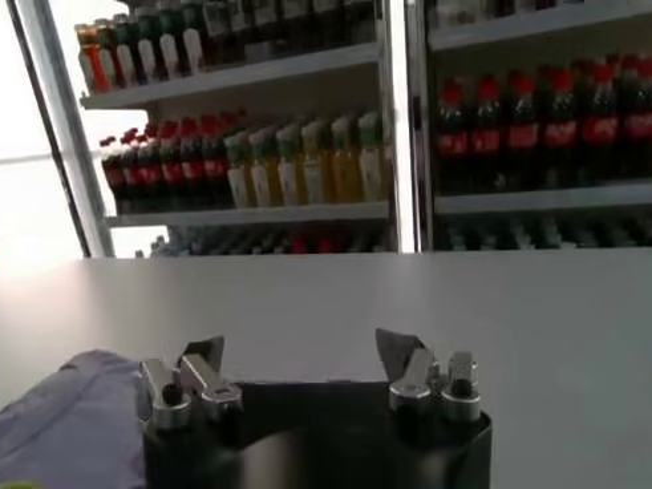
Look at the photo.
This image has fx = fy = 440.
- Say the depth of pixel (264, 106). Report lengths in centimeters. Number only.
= 146.2
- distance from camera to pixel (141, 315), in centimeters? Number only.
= 50.4
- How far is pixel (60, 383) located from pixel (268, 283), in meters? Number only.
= 0.249
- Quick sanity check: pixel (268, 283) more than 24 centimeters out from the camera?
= yes
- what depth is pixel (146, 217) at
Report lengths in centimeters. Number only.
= 128.6
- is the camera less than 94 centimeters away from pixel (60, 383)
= yes
